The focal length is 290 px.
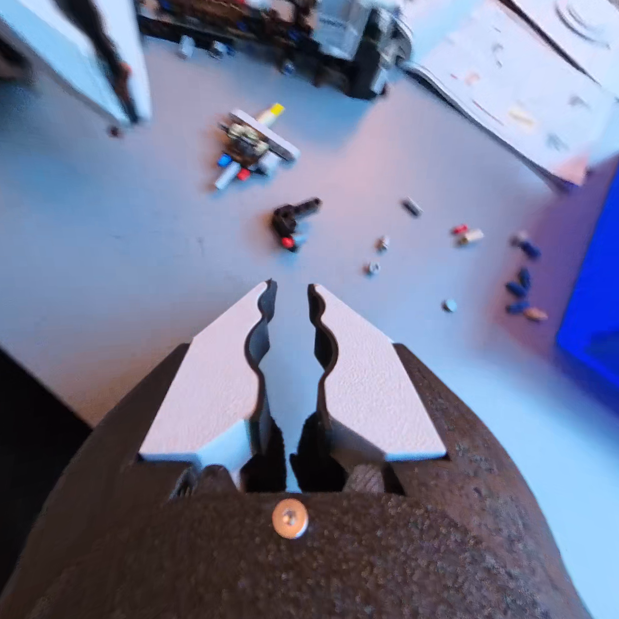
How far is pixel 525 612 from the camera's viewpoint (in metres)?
0.04

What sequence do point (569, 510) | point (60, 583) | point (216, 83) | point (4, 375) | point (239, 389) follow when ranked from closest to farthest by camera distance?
point (60, 583), point (239, 389), point (4, 375), point (569, 510), point (216, 83)

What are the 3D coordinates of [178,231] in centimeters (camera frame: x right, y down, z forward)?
(-8.3, -4.8, 18.1)

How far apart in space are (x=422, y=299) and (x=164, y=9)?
292mm

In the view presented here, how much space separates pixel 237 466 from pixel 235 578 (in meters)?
0.03

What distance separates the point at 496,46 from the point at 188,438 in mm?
459

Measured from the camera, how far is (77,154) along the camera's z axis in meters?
0.18

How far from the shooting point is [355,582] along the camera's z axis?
42 millimetres

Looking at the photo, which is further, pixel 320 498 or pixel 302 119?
pixel 302 119

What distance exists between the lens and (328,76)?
254 millimetres

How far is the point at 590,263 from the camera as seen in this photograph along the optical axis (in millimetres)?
247

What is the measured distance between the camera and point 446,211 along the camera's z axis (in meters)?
0.24

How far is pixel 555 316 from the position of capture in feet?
0.76

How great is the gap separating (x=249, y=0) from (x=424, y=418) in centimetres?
28.6

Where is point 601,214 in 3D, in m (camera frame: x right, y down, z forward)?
(0.262, -0.085, 0.280)

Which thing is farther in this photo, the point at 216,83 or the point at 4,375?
the point at 216,83

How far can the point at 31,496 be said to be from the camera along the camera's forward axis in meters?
0.12

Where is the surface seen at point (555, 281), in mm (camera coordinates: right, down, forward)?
(193, -21, 242)

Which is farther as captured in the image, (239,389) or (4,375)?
(4,375)

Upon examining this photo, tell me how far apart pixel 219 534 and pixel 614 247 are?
0.32 meters

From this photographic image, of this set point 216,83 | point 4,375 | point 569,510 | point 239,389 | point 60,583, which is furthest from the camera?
point 216,83

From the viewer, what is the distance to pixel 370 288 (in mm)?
201

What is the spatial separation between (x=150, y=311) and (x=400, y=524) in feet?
0.52
